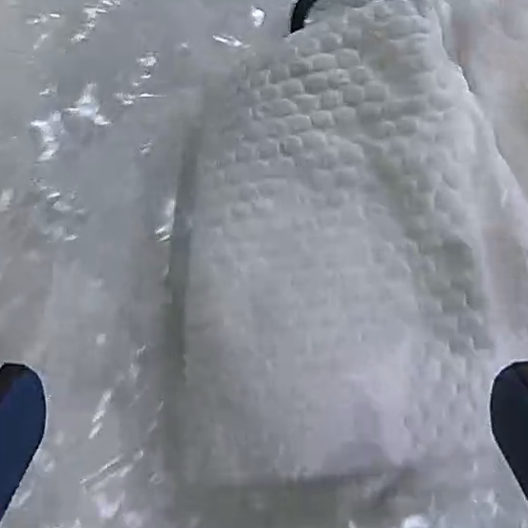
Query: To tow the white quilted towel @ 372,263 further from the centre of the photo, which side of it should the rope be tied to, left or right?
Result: Right.
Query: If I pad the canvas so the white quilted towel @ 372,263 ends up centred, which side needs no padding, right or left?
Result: Left.
